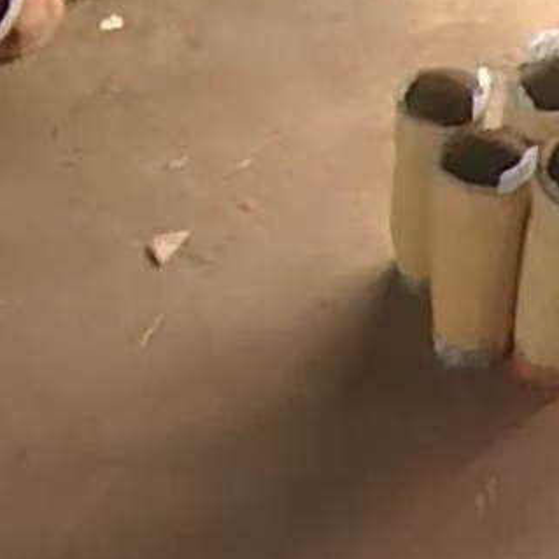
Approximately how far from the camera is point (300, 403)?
1802mm

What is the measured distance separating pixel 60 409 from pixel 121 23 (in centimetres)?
86.9

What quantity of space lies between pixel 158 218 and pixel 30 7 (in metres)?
0.573

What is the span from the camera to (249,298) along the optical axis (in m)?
1.908

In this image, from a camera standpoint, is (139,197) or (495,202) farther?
(139,197)

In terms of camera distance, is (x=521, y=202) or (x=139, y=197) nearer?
(x=521, y=202)

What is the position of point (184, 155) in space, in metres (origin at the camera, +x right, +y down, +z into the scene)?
(-0.173, -0.229, 2.092)

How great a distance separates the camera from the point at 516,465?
1.711 metres

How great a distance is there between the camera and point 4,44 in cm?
228.2

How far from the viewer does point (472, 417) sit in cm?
174.6

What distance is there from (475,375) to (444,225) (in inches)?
10.82

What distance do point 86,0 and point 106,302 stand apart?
75.1 cm

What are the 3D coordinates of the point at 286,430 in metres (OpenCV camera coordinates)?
(0.012, 0.234, 1.780)

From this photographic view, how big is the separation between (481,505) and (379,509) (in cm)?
15.2

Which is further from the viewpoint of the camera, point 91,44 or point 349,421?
point 91,44

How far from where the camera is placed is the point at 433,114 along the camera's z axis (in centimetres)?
156.3

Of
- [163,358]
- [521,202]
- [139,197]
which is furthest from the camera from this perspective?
[139,197]

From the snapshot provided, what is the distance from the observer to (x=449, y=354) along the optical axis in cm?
177.7

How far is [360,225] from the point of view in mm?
1934

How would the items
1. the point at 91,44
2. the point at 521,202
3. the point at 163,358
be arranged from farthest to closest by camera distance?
the point at 91,44 → the point at 163,358 → the point at 521,202

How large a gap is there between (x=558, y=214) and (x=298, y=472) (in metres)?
0.589

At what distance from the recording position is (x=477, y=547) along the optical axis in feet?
5.439

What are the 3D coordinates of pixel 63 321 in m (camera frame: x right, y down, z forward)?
(-0.352, 0.068, 1.903)
